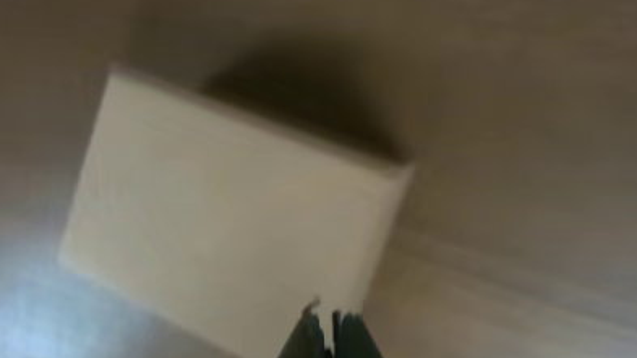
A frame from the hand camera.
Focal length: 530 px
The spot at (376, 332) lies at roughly 41.7 centimetres from the camera.
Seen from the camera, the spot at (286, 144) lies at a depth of 32.7 centimetres.
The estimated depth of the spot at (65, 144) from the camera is 49.6 centimetres.
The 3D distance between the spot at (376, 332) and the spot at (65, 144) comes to 33.1 centimetres.
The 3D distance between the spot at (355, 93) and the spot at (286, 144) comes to 11.5 centimetres.
